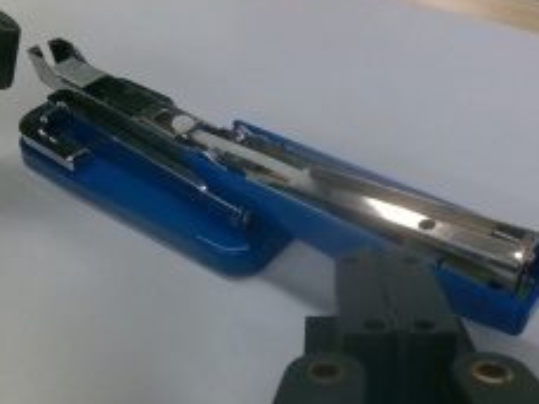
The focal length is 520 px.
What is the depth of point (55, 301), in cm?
16.6
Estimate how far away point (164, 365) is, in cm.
14.8
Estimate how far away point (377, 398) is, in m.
0.07
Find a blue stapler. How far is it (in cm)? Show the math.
Pixel: (228, 192)
Edge pixels: (246, 275), (298, 146)
Size in pixels = √((298 − 246)² + (275 − 146)²) = 139 px
True size ≈ 4.5 cm
Depth = focal length × true size / size in pixels = 520 × 4.5 / 139 = 16.8 cm
